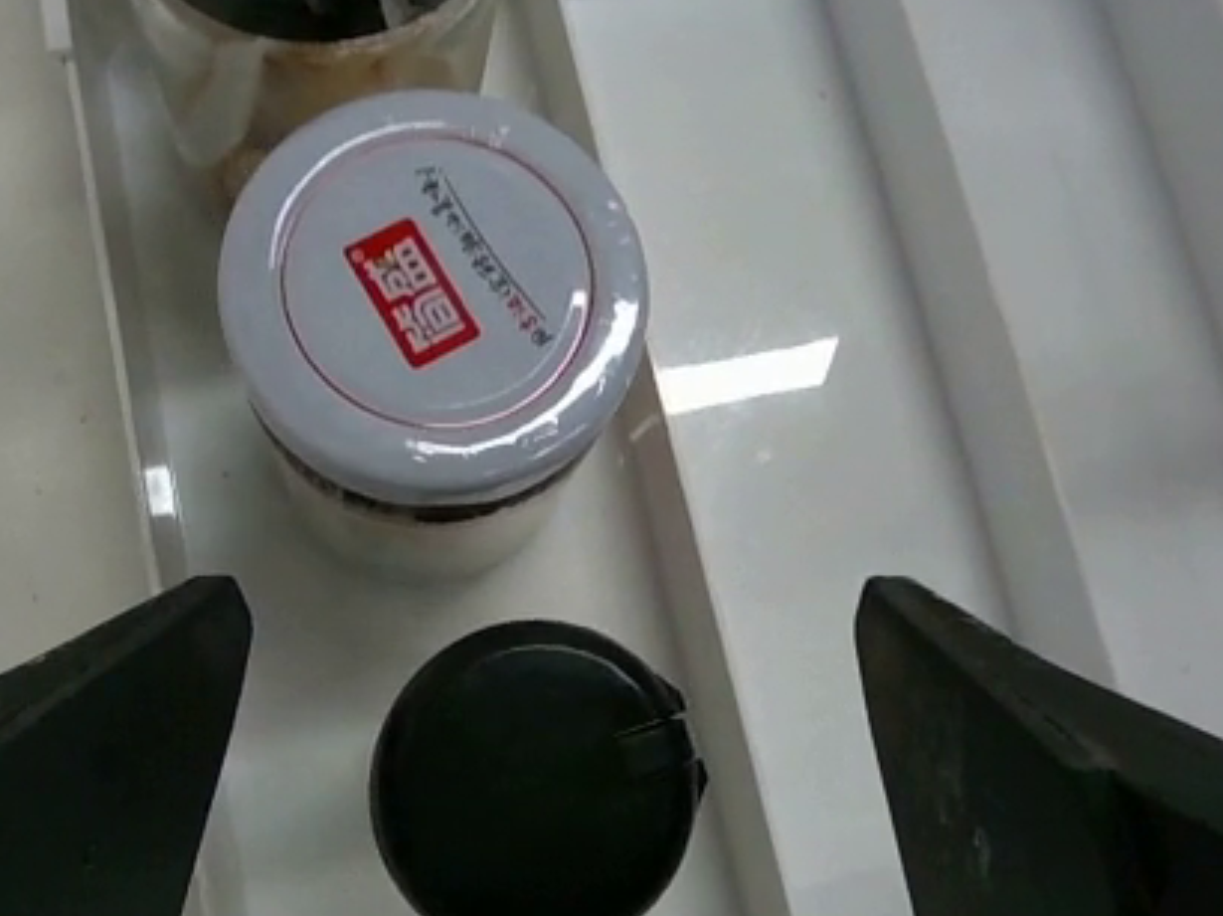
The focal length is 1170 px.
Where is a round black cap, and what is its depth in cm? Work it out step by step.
Location: (535, 765)
Opposite edges: (389, 717), (680, 863)
Apparent size = sqrt((680 - 389)^2 + (863 - 717)^2) = 326 px
True size: about 4.0 cm
Distance = focal length * true size / apparent size = 1170 * 4.0 / 326 = 14.4 cm
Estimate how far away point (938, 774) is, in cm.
11.7
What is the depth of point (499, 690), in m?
0.14
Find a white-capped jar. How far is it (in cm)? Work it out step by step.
Location: (431, 258)
Opposite edges: (254, 411), (638, 233)
Apparent size = sqrt((638 - 254)^2 + (411 - 233)^2) = 423 px
True size: about 6.1 cm
Distance = focal length * true size / apparent size = 1170 * 6.1 / 423 = 16.9 cm
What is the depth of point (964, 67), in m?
0.30
